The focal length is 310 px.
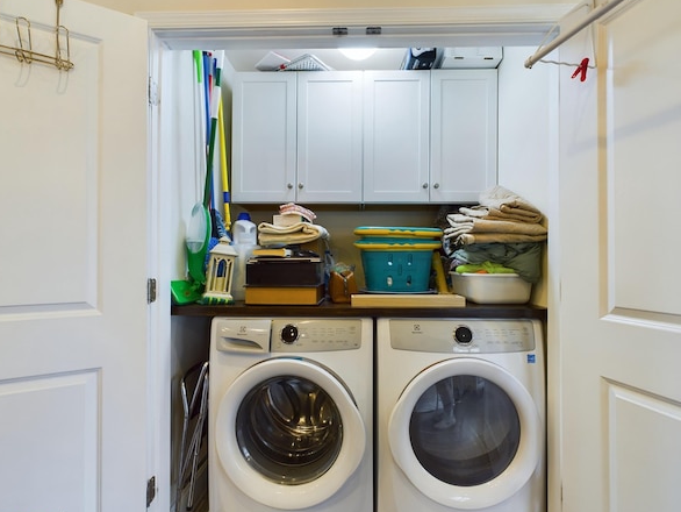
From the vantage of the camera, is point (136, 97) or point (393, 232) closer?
point (136, 97)

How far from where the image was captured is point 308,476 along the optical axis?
1157mm

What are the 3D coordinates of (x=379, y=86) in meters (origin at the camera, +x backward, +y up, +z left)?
(-1.82, 0.98, -0.23)

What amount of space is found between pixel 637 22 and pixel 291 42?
1014 mm

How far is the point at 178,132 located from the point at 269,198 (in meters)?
0.61

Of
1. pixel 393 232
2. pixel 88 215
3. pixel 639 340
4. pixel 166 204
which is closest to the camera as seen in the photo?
pixel 639 340

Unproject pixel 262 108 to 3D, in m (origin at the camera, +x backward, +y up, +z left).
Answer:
(-1.86, 0.86, 0.46)

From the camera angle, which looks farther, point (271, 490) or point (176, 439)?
point (176, 439)

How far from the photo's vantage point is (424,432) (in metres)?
1.19

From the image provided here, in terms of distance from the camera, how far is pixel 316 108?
1.84 meters

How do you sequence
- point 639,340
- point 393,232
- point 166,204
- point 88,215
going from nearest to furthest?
point 639,340 < point 88,215 < point 166,204 < point 393,232

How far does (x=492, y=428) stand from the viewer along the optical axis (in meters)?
1.18

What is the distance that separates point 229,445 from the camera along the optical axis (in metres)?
1.12

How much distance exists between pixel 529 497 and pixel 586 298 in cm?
79

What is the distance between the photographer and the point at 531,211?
1.24m

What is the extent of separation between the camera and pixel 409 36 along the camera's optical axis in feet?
3.66

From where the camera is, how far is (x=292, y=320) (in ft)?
3.97

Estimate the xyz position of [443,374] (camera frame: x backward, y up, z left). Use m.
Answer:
(-1.10, -0.43, -0.37)

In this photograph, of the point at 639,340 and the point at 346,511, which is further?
the point at 346,511

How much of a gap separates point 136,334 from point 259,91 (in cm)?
149

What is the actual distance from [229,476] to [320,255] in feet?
3.11

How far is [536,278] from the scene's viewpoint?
1.23 meters

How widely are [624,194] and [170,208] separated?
1468 millimetres
